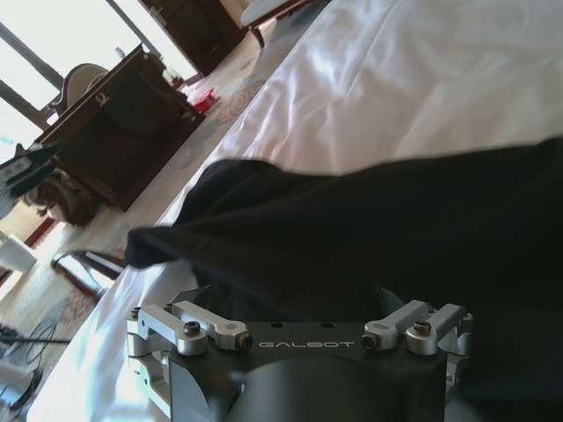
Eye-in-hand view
Next: the point at 243,81 or the point at 561,256, which is closer to the camera? Use a full sentence.
=> Weighing the point at 243,81 against the point at 561,256 for camera distance, the nearer is the point at 561,256.
Next: the point at 95,43 or the point at 49,191, which is closer to the camera? Use a full sentence.
=> Weighing the point at 95,43 against the point at 49,191 for camera distance, the nearer is the point at 49,191.
Next: the point at 160,170 or the point at 68,328, which is closer to the camera? Use a full sentence.
=> Weighing the point at 160,170 against the point at 68,328 for camera distance, the nearer is the point at 68,328.
From the viewpoint of this shot, is the point at 103,210 under 500 cm away? Return a boolean.
=> true
